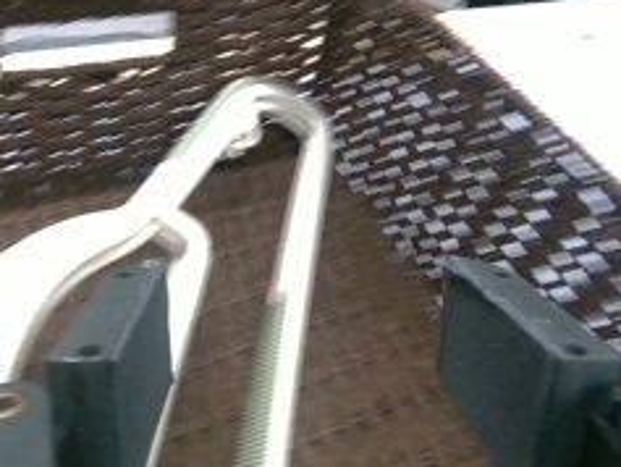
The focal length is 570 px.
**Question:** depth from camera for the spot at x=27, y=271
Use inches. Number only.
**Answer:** 6.7

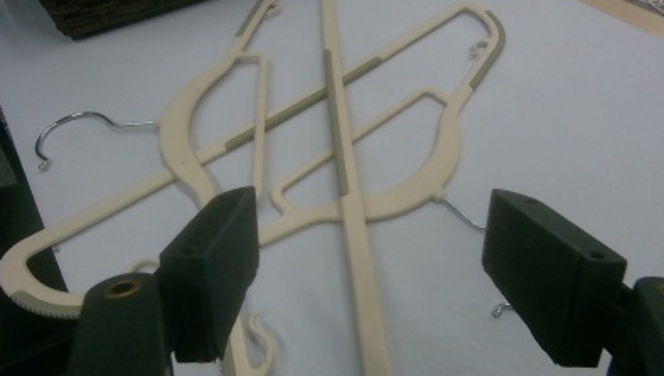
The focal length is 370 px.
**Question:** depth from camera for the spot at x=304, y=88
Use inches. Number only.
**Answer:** 11.3

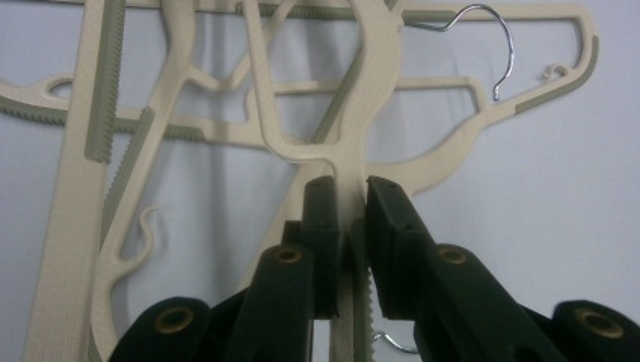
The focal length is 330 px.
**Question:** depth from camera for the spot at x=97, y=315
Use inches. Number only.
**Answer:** 4.5

